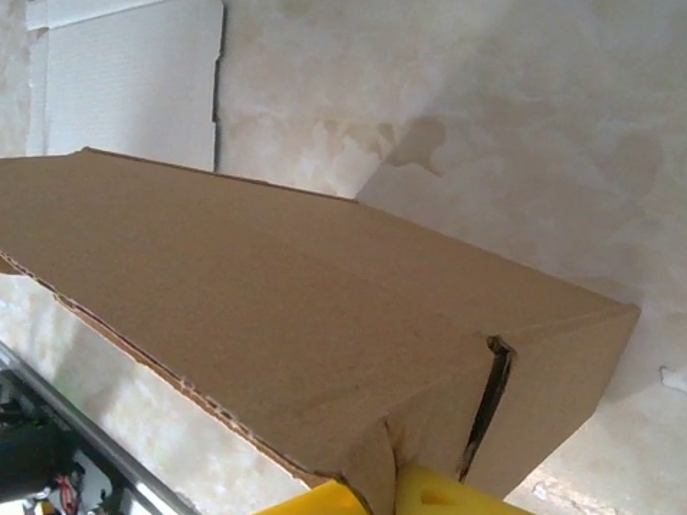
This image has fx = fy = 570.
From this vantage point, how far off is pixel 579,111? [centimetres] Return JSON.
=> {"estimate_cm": 23.6}
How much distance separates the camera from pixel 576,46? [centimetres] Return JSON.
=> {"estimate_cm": 23.6}
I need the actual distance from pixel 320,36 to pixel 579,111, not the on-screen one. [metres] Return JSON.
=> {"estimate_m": 0.153}
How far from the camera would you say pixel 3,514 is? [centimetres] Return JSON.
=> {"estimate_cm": 57.3}
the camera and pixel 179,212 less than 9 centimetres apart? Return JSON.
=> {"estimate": false}
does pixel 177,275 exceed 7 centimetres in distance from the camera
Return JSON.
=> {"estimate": true}
